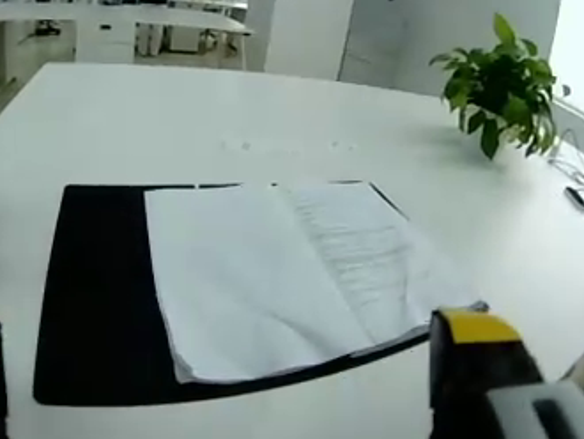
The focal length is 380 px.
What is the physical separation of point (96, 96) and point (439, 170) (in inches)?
31.33

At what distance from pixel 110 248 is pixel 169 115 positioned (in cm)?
42.3

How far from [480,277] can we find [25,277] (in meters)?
0.560

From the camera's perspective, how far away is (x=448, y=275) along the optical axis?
1.476 ft

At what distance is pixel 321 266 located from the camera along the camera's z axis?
423 mm

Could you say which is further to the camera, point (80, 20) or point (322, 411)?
point (80, 20)

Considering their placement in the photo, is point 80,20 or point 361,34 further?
point 361,34

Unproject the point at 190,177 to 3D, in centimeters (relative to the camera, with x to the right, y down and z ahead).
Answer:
(-14.9, -6.0, 53.2)

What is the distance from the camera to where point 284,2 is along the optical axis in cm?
254.6

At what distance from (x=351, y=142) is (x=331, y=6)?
2487mm

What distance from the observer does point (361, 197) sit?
0.579 metres

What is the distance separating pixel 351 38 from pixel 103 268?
3.812 meters

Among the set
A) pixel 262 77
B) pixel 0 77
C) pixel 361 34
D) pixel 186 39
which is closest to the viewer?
pixel 262 77

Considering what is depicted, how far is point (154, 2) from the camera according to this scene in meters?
3.659

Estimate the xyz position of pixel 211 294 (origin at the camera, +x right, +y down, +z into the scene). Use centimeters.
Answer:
(-7.6, 7.6, 35.8)

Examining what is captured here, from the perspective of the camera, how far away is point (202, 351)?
301mm

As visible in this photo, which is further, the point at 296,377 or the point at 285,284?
the point at 285,284

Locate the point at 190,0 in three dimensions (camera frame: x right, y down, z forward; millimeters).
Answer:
(-1249, -2828, 4106)

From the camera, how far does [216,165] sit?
0.583 m

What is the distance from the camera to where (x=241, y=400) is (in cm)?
27.6

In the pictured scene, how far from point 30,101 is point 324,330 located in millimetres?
739

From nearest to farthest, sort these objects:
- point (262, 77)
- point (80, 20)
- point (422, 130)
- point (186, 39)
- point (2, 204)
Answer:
point (2, 204) < point (422, 130) < point (262, 77) < point (80, 20) < point (186, 39)

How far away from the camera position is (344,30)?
114.72 inches
